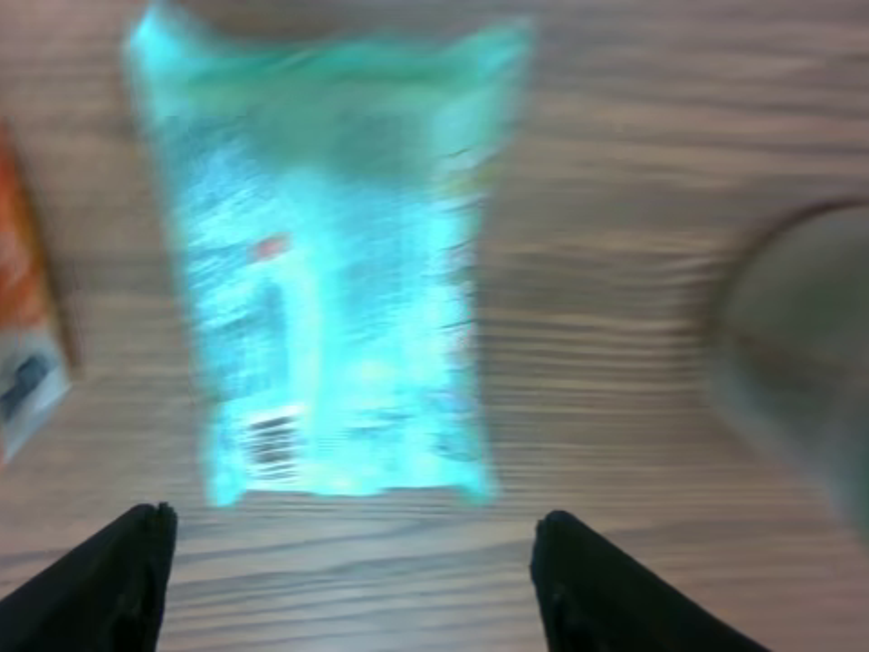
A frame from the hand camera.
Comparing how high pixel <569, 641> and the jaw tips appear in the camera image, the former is lower.
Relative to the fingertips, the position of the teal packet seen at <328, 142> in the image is higher.
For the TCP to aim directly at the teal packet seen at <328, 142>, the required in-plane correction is 0.006 m to the left and 0.055 m up.
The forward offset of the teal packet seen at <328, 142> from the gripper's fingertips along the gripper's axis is 0.052 m.
